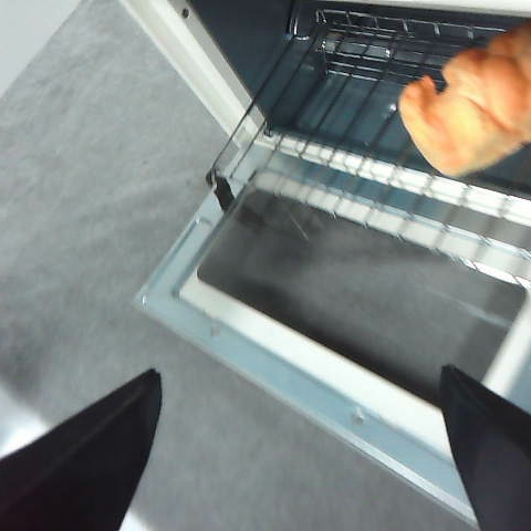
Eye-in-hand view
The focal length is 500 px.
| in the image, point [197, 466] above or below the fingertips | Below. |
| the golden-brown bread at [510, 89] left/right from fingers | 103 millimeters right. |
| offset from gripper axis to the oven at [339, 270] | 30 millimeters right, 70 millimeters down. |
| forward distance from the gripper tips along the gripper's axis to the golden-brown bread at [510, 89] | 157 millimeters. |
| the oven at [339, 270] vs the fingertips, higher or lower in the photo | Higher. |
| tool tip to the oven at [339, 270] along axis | 248 millimeters. |
